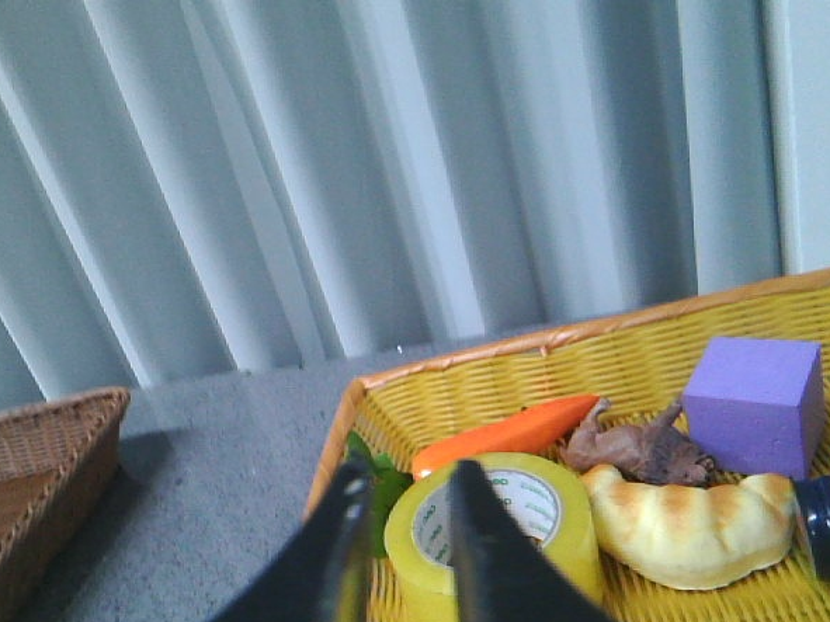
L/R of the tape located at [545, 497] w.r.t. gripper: right
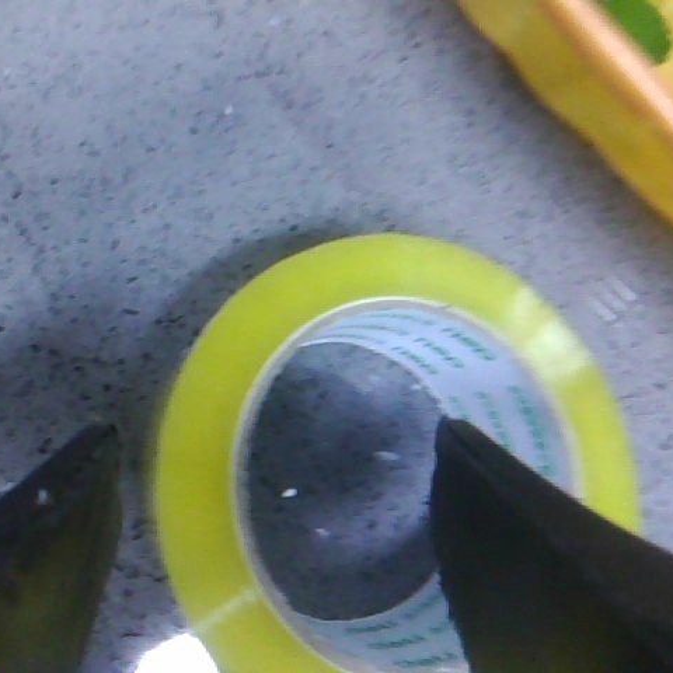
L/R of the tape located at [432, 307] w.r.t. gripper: right
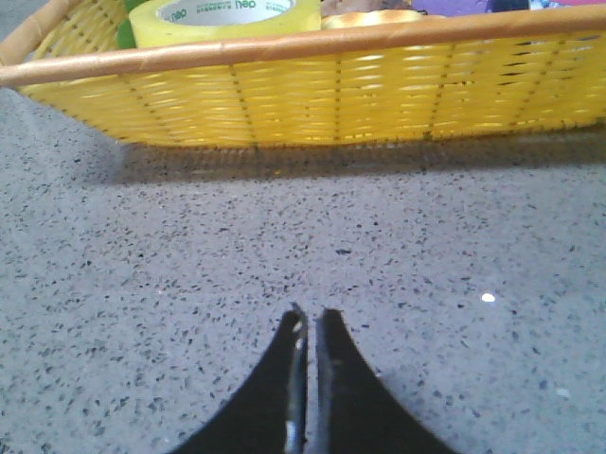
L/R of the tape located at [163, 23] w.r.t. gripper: left
